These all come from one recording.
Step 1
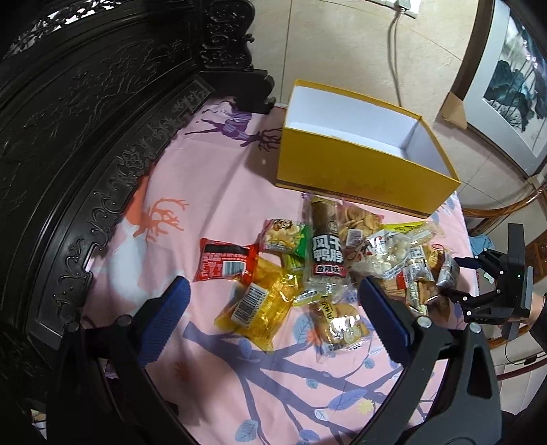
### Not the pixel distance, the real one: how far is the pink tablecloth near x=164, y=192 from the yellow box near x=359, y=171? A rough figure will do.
32 cm

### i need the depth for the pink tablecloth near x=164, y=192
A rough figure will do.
33 cm

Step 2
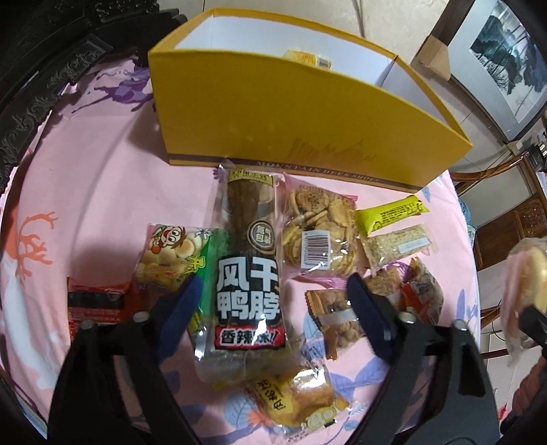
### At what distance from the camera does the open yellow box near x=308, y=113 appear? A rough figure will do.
14 cm

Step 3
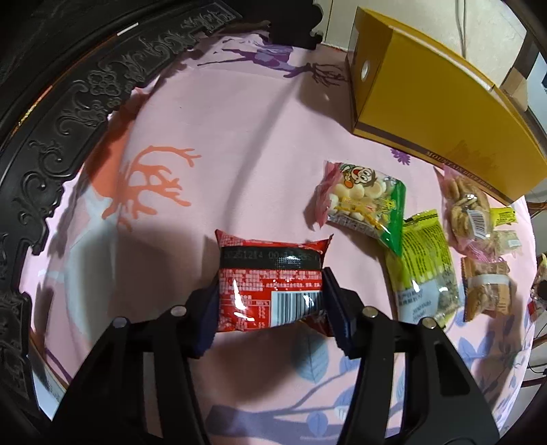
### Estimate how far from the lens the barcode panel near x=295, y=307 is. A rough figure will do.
10 cm

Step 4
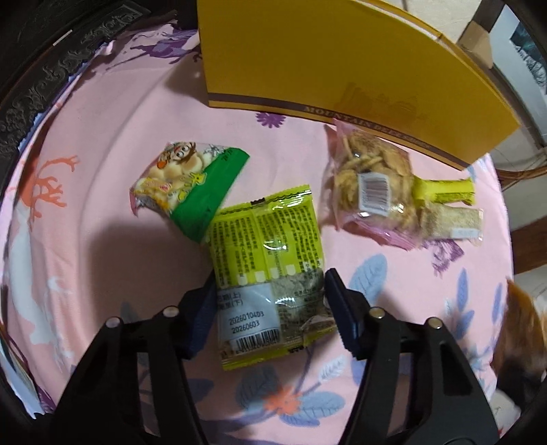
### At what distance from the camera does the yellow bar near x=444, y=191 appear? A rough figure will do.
15 cm

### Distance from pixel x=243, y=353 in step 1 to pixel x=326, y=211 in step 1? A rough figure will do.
23 cm

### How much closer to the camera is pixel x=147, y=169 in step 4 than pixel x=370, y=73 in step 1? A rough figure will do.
28 cm

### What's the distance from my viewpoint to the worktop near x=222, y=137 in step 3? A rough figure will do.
18 cm

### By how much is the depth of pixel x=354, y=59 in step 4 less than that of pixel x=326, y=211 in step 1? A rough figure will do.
20 cm

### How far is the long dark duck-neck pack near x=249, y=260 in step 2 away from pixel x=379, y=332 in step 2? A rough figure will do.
8 cm

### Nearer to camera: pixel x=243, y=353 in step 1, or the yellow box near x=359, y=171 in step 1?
Pixel x=243, y=353 in step 1

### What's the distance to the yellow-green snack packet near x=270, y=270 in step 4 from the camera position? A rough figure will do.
11 cm

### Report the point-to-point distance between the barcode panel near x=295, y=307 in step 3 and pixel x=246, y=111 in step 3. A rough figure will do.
19 cm

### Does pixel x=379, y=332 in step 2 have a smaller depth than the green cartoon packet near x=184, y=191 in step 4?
Yes

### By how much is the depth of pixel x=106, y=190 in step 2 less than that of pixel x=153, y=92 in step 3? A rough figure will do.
3 cm

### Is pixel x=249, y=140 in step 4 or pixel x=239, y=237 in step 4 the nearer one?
Pixel x=239, y=237 in step 4

